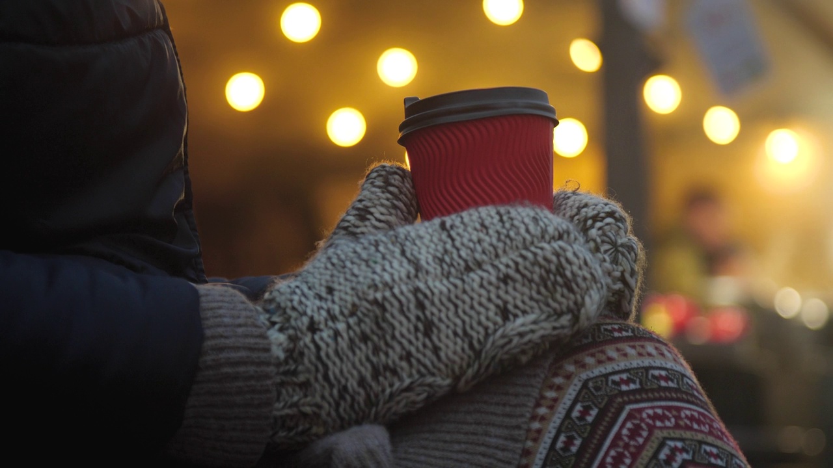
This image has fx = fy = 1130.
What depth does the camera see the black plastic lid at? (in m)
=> 0.651
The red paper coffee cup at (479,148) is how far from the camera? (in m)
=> 0.657
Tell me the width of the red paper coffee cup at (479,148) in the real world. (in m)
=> 0.084
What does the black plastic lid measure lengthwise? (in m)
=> 0.083
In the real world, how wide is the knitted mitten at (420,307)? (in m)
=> 0.121
